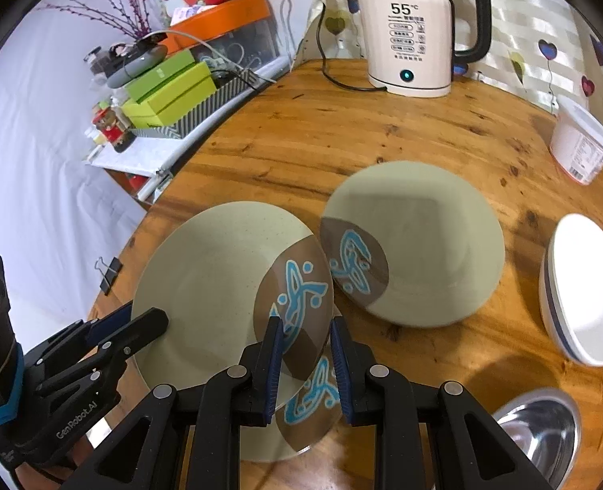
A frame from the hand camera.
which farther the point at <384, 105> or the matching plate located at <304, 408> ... point at <384, 105>
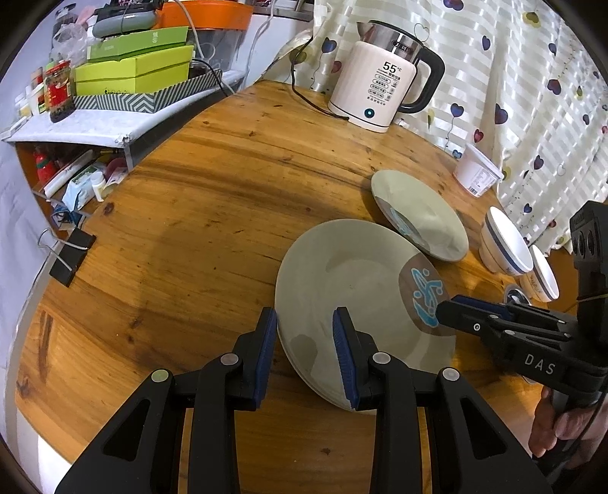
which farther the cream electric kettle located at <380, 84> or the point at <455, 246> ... cream electric kettle located at <380, 84>
